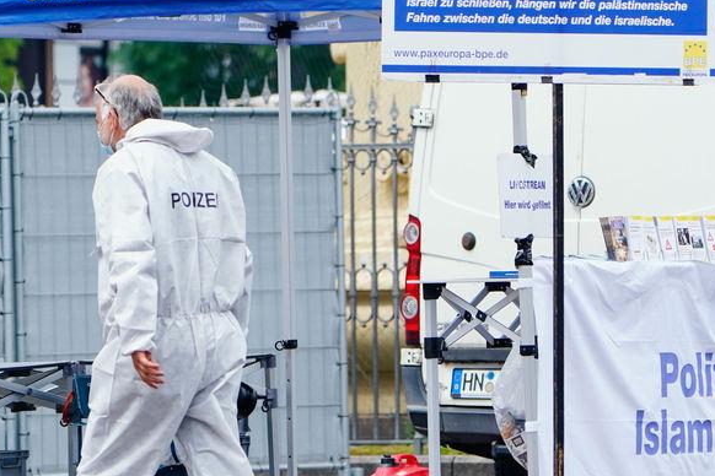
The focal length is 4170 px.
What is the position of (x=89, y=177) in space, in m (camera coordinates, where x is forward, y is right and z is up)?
(25.64, -1.65, 0.37)

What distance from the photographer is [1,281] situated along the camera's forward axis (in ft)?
83.8

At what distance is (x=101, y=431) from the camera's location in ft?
45.7

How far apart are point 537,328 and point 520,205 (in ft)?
2.83

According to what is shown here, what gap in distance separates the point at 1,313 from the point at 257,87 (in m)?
42.7

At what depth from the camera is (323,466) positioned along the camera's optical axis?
85.2ft

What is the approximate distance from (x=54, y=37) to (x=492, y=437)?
9.47ft

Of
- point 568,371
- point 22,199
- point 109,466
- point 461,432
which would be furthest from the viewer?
point 22,199

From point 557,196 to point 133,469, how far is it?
2003 mm

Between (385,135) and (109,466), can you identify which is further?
(385,135)

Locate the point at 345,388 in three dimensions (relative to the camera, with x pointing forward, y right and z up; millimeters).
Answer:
(25886, -72, -934)

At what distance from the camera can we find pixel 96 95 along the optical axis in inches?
593

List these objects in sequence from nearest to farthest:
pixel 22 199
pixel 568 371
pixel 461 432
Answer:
1. pixel 568 371
2. pixel 461 432
3. pixel 22 199

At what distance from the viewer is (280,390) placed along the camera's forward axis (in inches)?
985

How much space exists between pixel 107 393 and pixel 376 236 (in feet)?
45.5

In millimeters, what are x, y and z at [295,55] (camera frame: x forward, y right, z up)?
(62623, -931, 2737)

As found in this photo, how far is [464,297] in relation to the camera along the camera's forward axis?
69.1 ft

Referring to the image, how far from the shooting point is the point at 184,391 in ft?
45.7

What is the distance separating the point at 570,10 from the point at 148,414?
218 centimetres

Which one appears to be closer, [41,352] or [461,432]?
[461,432]

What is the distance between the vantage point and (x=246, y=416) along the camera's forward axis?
19.1m

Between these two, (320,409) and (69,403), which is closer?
(69,403)

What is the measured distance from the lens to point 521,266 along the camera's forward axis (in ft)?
50.8
